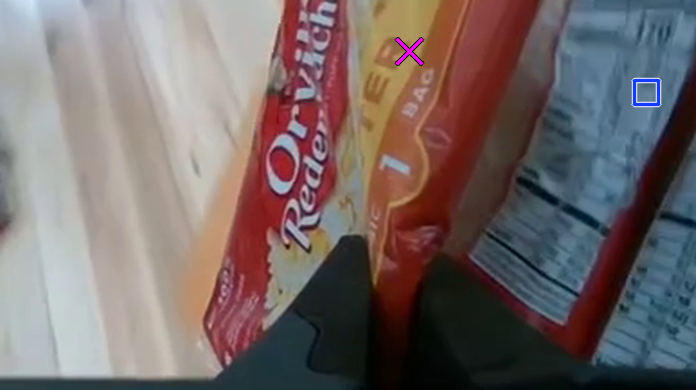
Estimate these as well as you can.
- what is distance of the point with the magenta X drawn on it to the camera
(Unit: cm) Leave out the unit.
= 8.9
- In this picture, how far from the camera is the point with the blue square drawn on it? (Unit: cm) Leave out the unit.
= 15.1
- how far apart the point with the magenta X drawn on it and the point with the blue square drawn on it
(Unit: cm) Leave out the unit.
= 9.0
